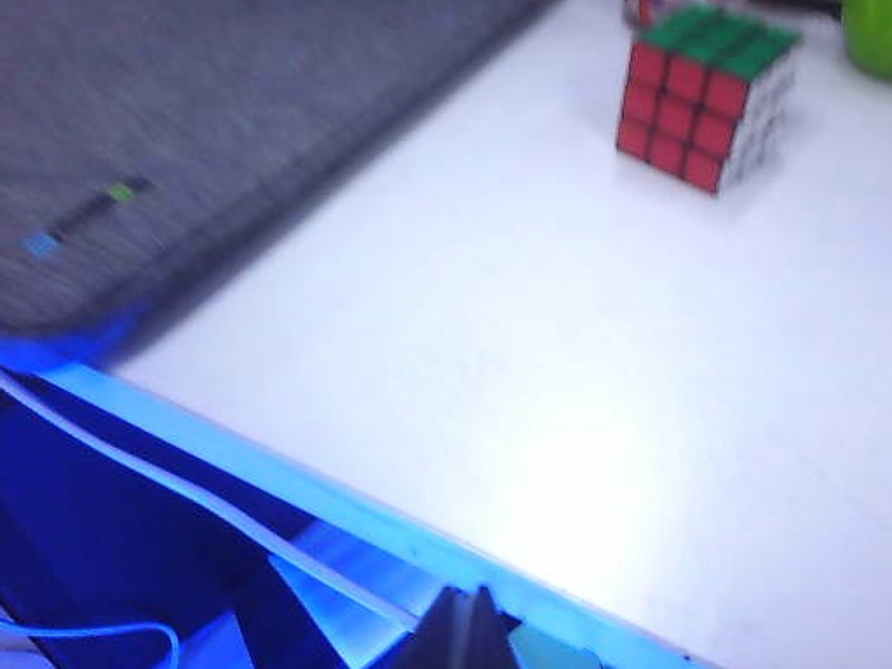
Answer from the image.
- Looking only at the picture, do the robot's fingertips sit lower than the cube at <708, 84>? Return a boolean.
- true
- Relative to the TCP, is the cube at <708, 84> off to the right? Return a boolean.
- true
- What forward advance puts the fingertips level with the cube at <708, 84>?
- around 10.2 inches
